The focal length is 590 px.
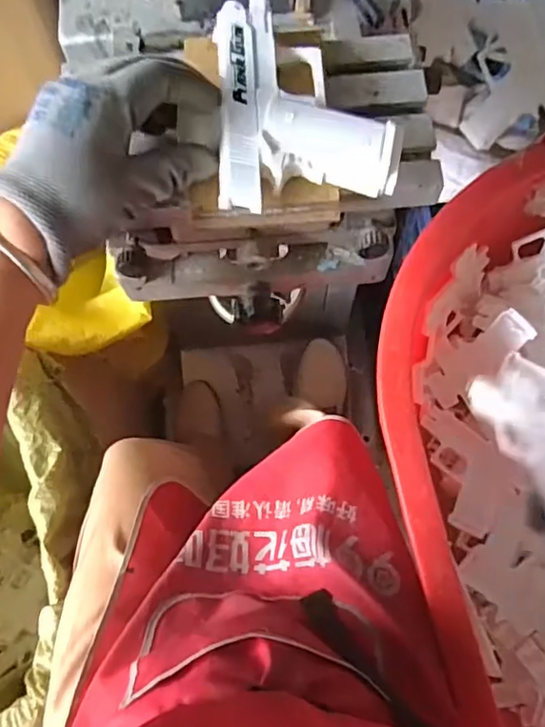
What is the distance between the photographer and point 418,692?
1.615 ft

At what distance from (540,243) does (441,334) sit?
0.563 feet

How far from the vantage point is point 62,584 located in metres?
0.617

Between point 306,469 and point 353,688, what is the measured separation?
0.858 ft

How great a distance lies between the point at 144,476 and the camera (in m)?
0.653

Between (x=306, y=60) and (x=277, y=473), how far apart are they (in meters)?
0.415

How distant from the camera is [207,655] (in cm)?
40.9

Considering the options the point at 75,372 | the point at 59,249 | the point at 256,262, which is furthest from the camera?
the point at 75,372

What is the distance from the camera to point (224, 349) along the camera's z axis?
3.806 ft

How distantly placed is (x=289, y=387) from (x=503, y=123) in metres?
0.583

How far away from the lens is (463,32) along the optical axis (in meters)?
0.680

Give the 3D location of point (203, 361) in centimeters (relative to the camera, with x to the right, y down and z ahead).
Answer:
(-13.3, -0.1, 113.0)

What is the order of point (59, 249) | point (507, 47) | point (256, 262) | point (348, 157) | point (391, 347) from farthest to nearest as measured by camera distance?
point (507, 47)
point (391, 347)
point (256, 262)
point (348, 157)
point (59, 249)

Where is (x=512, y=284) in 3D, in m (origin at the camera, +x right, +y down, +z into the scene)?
(0.301, -0.097, 0.749)

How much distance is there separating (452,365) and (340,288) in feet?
1.031

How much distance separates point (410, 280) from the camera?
62.4 centimetres

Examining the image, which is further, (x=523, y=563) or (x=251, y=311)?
(x=523, y=563)

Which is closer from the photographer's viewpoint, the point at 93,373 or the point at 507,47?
the point at 507,47

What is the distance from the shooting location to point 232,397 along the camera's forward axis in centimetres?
113.5

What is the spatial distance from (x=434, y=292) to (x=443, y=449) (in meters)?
0.188

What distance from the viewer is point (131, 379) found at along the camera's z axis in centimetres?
101.7

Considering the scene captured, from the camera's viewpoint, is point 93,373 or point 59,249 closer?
point 59,249

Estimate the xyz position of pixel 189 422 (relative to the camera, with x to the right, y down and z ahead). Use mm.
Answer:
(-152, 110, 1061)
